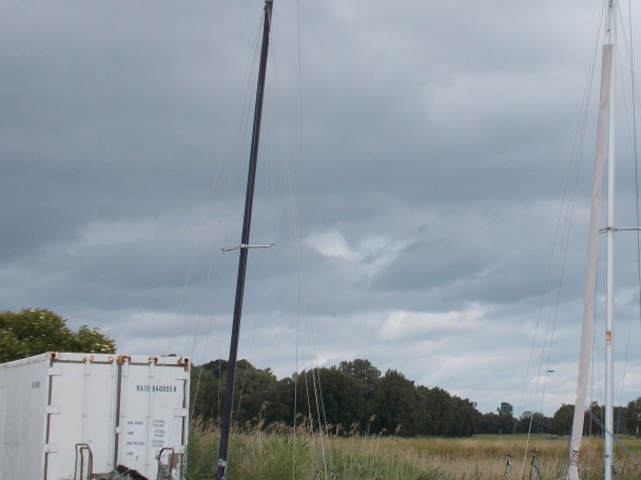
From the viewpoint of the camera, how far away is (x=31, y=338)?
27.3m

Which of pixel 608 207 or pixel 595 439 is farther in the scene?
pixel 595 439

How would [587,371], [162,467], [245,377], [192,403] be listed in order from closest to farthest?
[587,371] → [162,467] → [192,403] → [245,377]

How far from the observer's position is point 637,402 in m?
18.0

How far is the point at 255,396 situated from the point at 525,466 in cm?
1575

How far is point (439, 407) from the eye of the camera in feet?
170

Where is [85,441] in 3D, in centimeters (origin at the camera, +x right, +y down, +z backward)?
(-371, 321, -1774)

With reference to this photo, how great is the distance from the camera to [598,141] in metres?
14.4

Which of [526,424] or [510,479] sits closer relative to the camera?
[510,479]

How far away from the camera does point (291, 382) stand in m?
32.1

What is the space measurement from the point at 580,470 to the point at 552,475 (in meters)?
0.86

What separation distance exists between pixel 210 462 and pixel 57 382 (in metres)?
3.83

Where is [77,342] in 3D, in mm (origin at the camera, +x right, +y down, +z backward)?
(-5922, 2522, -27331)

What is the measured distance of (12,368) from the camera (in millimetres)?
20794

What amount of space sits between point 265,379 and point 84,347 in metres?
10.1

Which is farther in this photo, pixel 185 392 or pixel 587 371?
pixel 185 392

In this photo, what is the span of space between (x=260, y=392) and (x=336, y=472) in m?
13.4

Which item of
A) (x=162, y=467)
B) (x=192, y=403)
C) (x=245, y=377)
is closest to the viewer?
(x=162, y=467)

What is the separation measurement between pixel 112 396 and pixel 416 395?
3389cm

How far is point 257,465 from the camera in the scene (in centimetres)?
1877

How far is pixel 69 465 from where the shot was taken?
17542mm

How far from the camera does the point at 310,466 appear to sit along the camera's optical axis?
741 inches

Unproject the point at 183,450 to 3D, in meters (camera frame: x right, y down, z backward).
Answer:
(-2.24, 3.48, -18.32)
